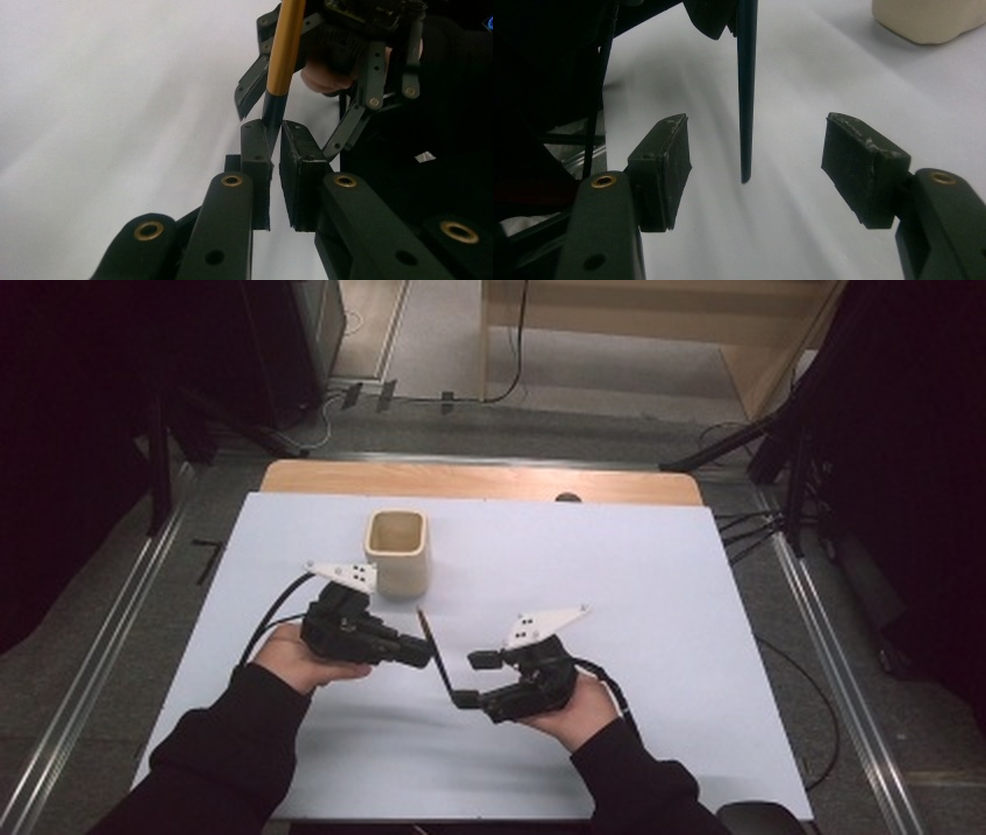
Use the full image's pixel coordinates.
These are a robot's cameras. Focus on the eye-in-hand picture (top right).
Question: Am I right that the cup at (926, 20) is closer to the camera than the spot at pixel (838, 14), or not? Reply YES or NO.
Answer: YES

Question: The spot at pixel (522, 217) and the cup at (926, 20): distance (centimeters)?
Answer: 42.7 centimeters

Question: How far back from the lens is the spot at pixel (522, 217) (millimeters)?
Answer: 274 millimeters

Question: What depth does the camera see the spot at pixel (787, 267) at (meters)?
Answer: 0.150 meters

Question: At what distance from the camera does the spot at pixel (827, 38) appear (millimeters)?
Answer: 256 millimeters

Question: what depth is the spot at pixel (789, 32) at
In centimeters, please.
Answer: 28.3 centimeters

